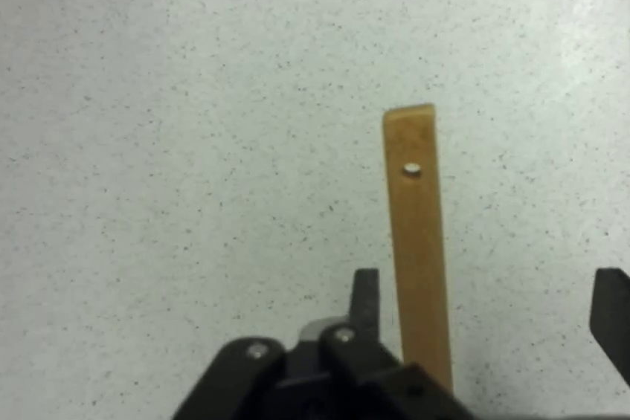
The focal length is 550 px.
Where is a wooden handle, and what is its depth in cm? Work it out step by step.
Location: (411, 169)
Edges: (393, 250), (442, 247)
Apparent size = √((442 − 393)² + (250 − 247)²) = 49 px
True size ≈ 1.3 cm
Distance = focal length × true size / apparent size = 550 × 1.3 / 49 = 14.6 cm
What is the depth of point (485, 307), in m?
0.29
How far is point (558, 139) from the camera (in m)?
0.28
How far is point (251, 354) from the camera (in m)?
0.11
